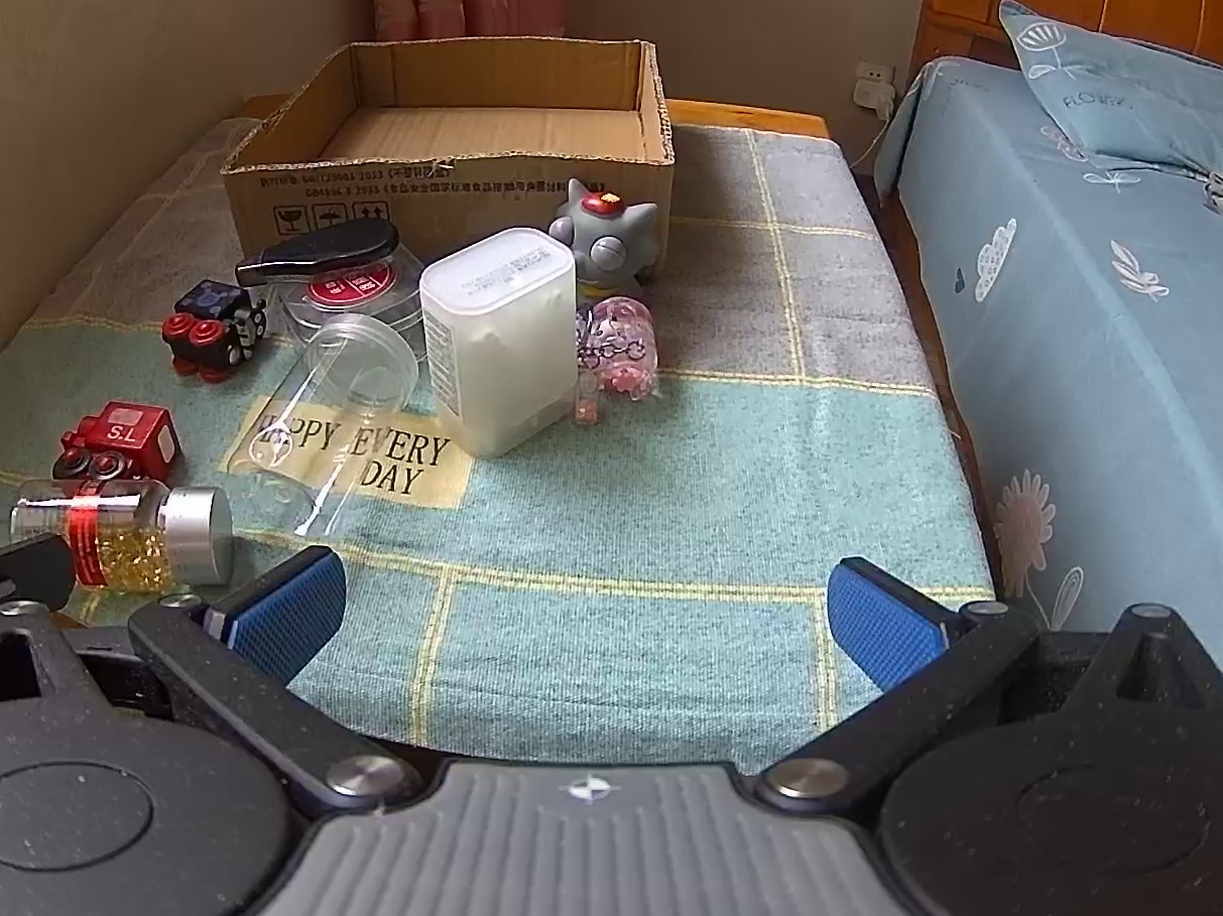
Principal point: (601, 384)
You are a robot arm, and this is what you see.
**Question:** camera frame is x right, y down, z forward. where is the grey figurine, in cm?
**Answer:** (1.2, -7.5, 36.7)

